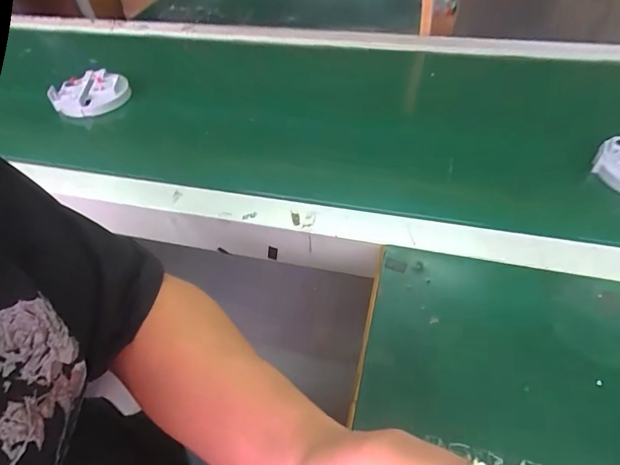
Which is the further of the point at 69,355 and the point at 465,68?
the point at 465,68

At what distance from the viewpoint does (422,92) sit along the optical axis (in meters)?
0.89

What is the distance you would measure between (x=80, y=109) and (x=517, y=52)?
2.355 feet

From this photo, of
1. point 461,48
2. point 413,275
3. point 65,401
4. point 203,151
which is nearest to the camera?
point 65,401

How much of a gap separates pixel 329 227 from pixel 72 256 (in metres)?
0.23

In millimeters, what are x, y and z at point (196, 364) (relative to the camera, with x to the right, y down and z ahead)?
(-70, 82, 251)

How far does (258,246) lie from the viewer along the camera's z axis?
0.44 metres

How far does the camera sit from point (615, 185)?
0.44 meters

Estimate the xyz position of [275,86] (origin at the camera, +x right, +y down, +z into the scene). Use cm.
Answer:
(-7.1, -29.7, 82.3)

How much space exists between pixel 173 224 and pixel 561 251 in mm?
389

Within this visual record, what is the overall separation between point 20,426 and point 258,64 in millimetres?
751

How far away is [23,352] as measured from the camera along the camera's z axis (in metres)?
0.21

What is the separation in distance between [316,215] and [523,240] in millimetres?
197

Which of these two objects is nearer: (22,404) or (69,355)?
(22,404)

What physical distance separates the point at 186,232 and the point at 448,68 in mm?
578

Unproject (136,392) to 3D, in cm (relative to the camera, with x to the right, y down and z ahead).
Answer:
(-12.5, 11.5, 29.0)

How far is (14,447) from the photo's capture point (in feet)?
0.63

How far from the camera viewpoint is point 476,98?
0.86 meters

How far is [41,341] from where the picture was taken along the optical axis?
0.720ft

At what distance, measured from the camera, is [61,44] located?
0.93 meters

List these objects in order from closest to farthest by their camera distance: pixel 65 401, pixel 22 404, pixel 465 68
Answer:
pixel 22 404
pixel 65 401
pixel 465 68

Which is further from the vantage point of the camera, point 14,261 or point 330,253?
point 330,253

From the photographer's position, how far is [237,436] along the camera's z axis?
0.21 m
